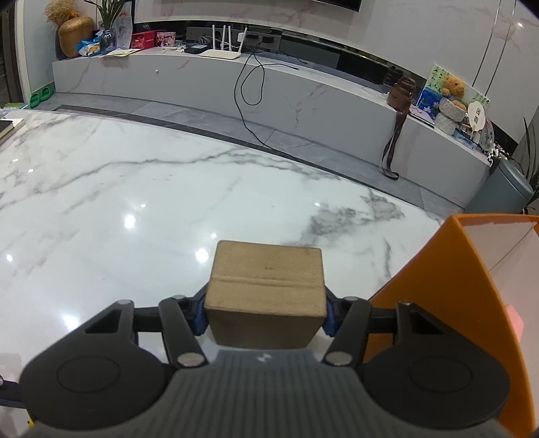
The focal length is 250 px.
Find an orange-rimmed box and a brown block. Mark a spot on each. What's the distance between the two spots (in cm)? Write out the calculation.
Orange-rimmed box: at (474, 276), depth ≈ 7.7 cm
Brown block: at (266, 292), depth ≈ 10.1 cm
Difference across the image ≈ 8.7 cm
Depth difference = 10.1 - 7.7 = 2.4 cm
Straight-line distance = √(difference across the image² + depth difference²) = √(8.7² + 2.4²) = 9.0 cm
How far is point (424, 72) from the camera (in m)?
0.92
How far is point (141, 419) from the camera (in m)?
0.04
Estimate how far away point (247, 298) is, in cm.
10.0
